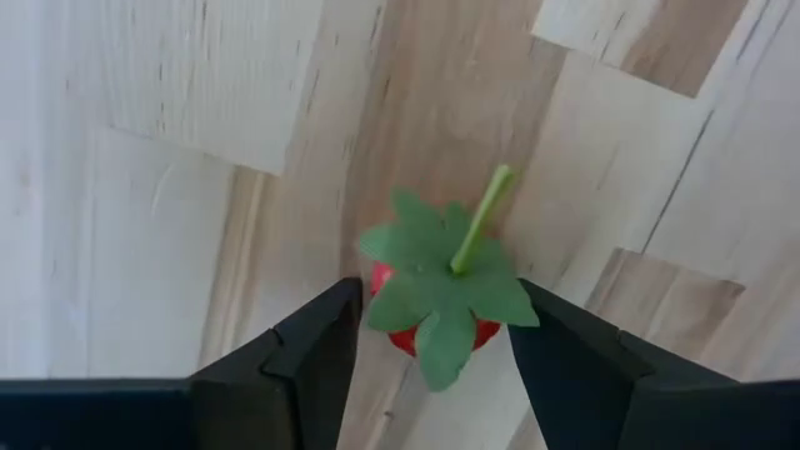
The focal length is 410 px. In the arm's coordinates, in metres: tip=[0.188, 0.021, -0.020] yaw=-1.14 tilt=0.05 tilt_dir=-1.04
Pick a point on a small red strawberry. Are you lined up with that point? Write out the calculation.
Small red strawberry: pixel (436, 300)
Spot straight below the gripper: (440, 300)
Error right in the picture ≈ -0.004 m
Error up in the picture ≈ 0.012 m
Picture right, in the arm's axes = (cos(yaw), sin(yaw)) = (cos(-1.14), sin(-1.14)) = (0.418, -0.909)
Picture up, in the arm's axes = (-sin(yaw), cos(yaw)) = (0.909, 0.418)
Move = error right * picture right + error up * picture up = -0.004 * (0.418, -0.909) + 0.012 * (0.909, 0.418) = (0.009, 0.009) m
New position = tip + move = (0.188, 0.021) + (0.009, 0.009) = (0.197, 0.030) m
Length of the move = sqrt(0.009^2 + 0.009^2) = 0.013 m
Lined up (within 0.02 m)? 0.013 < 0.02, so yes
